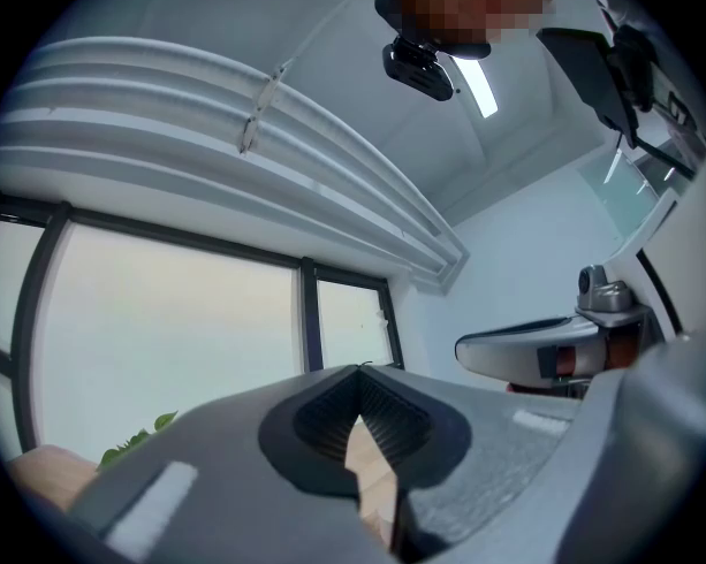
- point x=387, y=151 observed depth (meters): 1.799
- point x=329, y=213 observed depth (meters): 1.148
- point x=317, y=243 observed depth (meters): 1.084
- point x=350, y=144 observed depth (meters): 0.683
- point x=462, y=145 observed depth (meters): 1.676
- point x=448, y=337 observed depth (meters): 1.789
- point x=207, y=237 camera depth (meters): 0.827
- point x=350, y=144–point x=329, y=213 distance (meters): 0.517
